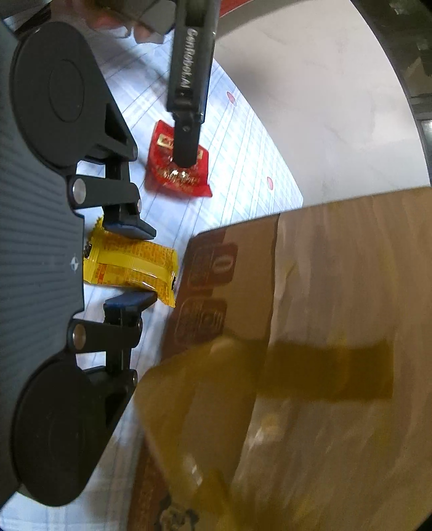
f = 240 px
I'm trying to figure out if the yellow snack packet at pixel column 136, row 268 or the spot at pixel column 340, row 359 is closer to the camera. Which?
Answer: the spot at pixel column 340, row 359
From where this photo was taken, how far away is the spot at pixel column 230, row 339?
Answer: ~13.1 cm
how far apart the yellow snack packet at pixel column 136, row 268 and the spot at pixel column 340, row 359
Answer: ~10.7 cm
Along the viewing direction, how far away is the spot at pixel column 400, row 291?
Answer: ~8.6 cm
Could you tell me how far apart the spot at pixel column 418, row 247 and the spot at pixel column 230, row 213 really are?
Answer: ~23.2 cm
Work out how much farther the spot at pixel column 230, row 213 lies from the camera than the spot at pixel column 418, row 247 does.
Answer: ~21.3 cm
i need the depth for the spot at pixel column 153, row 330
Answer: ~17.5 cm
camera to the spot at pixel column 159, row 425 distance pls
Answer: ~12.2 cm
